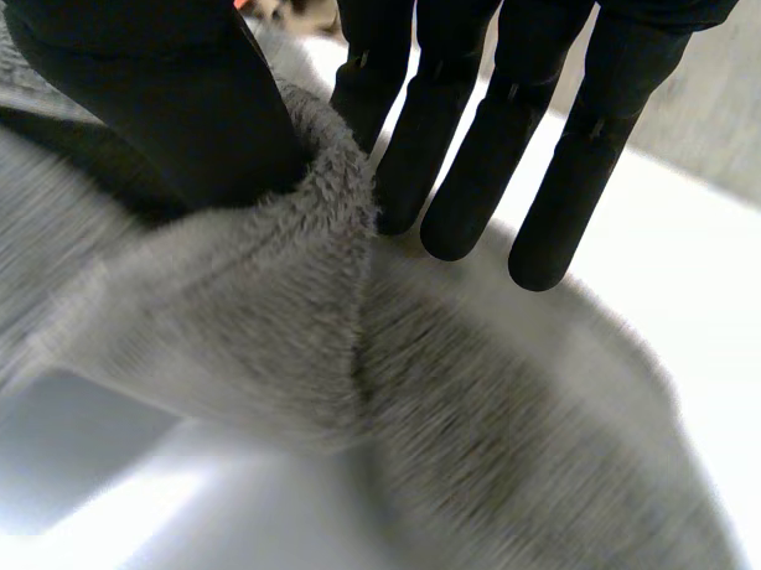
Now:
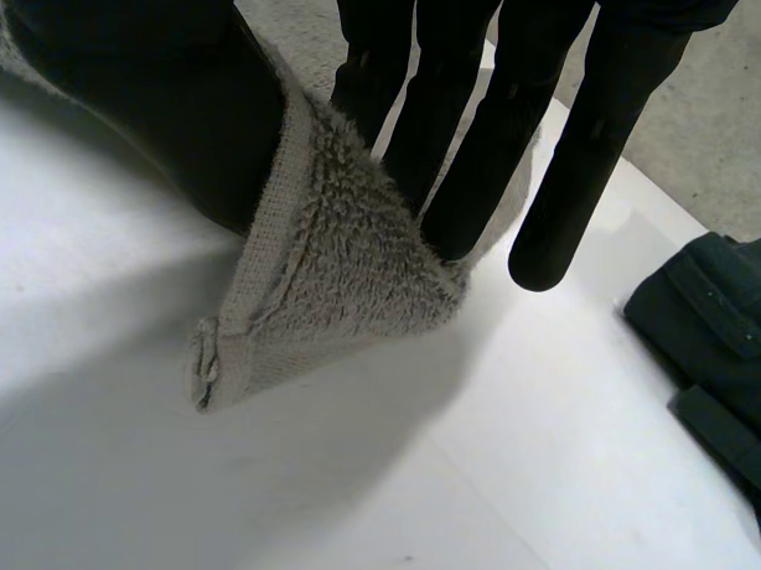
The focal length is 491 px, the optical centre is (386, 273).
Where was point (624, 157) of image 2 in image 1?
[717, 190]
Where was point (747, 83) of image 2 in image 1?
out of view
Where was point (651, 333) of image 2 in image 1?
out of view
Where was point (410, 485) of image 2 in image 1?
out of view
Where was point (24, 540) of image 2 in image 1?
out of view
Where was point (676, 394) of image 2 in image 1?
out of view
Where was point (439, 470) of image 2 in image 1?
out of view
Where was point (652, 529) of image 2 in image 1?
out of view
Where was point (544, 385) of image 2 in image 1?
out of view
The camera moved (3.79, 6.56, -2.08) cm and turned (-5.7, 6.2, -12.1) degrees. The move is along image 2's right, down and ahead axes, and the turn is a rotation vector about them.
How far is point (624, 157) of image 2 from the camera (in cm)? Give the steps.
Match in image 1: (717, 190)
Lens distortion: small
With the camera's turn undone = (717, 190) rotated by (5.7, -6.2, 12.1) degrees = (663, 209)
Disparity in y = 209 - 157 = 52 px
Pixels from centre = 209 - 273 = -64 px
Depth = (focal length * move down - pixels from centre * move ahead) / disparity = (491 * 6.56 - (-64) * (-2.08)) / 52 = (3220.96 - 133.12) / 52 = 3087.84 / 52 = 59.4 cm
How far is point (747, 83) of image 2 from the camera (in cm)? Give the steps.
Match in image 1: out of view, so can't triangulate
Depth ≈ 50.2 cm
